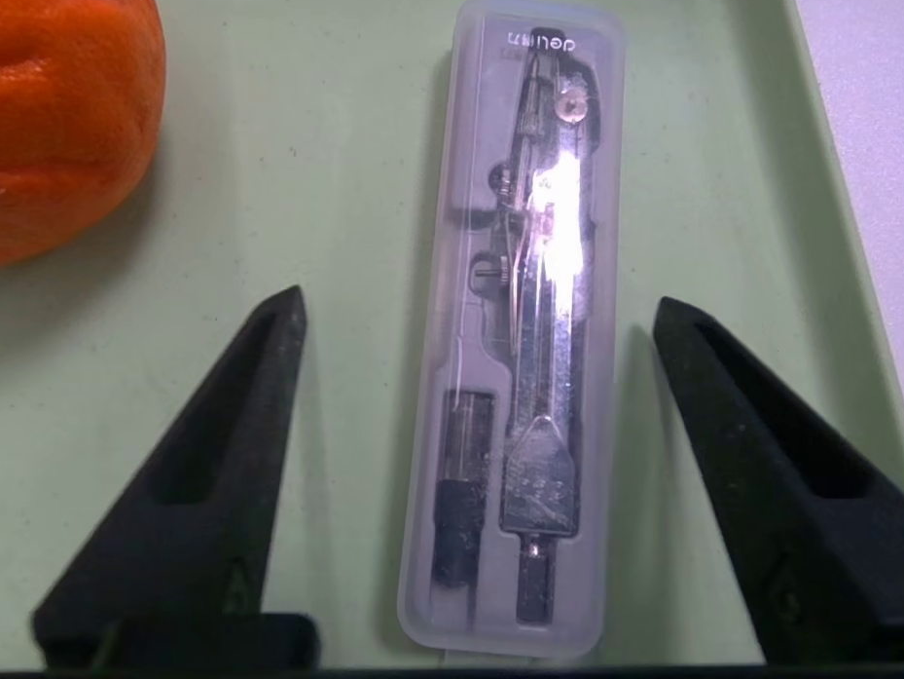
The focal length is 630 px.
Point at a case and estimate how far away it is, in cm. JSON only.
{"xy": [501, 575], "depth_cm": 11.0}
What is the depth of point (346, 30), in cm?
14.4
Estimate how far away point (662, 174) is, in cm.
14.1
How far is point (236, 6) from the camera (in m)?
0.144
